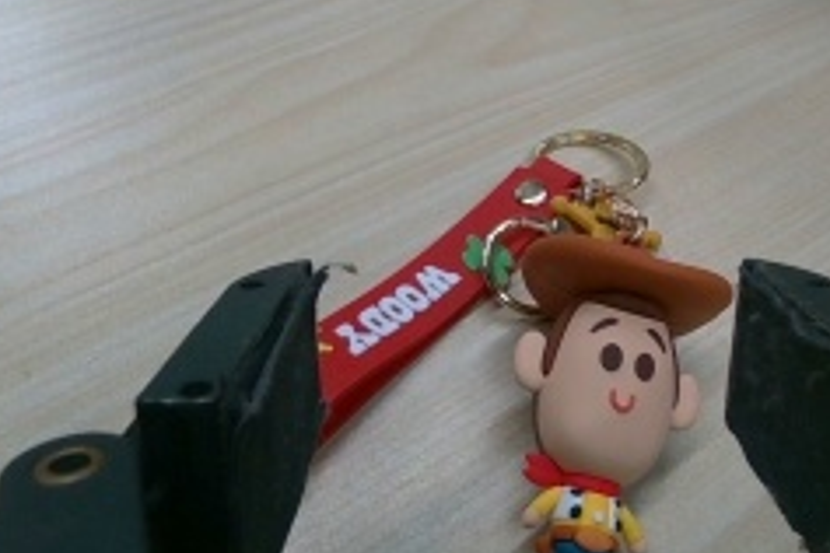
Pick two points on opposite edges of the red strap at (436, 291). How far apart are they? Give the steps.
Physical size ≈ 1.6 cm
Edge pixels: (411, 263), (461, 318)
Apparent size = √((461 - 411)² + (318 - 263)²) = 74 px
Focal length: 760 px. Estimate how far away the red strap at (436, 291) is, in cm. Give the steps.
Distance from the camera = focal length × physical size / apparent size = 760 × 1.6 / 74 = 16.4 cm
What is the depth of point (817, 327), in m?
0.081
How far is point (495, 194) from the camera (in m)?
0.180
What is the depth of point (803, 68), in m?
0.236
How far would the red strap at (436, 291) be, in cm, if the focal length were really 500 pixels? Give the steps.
Distance from the camera = focal length × physical size / apparent size = 500 × 1.6 / 74 = 10.8 cm
